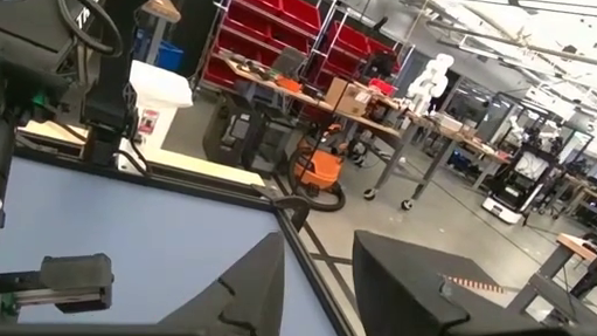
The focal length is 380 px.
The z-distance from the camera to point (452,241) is 349.4 centimeters.
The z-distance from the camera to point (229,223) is 68.1 centimeters.
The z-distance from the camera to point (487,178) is 505.8 centimeters.
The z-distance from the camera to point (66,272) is 19.9 centimeters.
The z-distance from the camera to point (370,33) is 446.7 centimeters.
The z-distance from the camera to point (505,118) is 480.2 centimeters.
